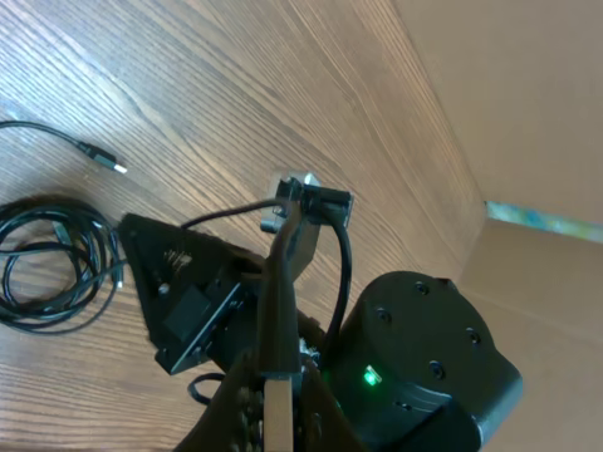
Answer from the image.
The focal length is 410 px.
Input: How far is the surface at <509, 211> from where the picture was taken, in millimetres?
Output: 1063 mm
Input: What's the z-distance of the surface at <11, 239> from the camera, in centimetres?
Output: 34.8 cm
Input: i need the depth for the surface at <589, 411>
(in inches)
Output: 32.0 in
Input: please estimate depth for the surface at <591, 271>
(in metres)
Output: 0.924 m
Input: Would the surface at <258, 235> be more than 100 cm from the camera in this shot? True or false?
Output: false
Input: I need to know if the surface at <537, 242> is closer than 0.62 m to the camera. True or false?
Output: false
